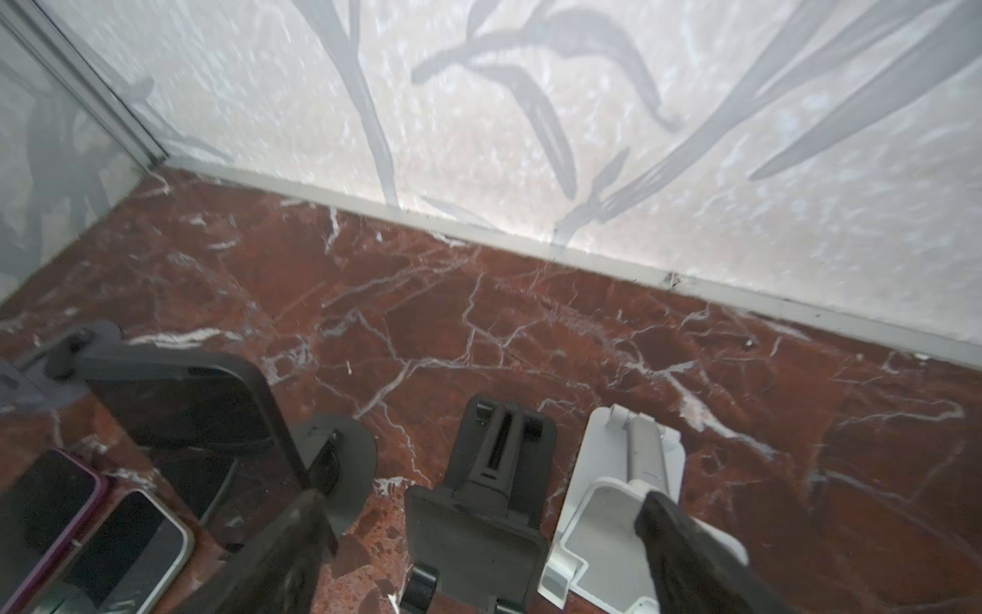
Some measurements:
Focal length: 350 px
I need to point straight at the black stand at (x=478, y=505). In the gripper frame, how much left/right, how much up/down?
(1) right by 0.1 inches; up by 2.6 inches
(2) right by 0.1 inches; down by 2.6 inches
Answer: 2
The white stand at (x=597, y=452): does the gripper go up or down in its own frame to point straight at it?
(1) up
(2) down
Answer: 2
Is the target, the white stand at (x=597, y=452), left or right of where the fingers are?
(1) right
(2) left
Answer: 1
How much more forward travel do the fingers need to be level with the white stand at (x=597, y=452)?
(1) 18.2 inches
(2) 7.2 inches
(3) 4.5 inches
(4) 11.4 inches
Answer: 3
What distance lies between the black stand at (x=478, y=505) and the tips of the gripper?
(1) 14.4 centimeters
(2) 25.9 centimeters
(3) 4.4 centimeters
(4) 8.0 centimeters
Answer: 4
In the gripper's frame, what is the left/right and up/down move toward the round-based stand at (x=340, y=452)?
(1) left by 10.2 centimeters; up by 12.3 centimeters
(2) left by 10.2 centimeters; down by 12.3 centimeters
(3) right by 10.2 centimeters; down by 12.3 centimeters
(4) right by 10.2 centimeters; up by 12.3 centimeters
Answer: 2
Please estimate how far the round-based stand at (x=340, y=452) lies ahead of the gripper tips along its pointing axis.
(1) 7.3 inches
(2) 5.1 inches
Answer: 2
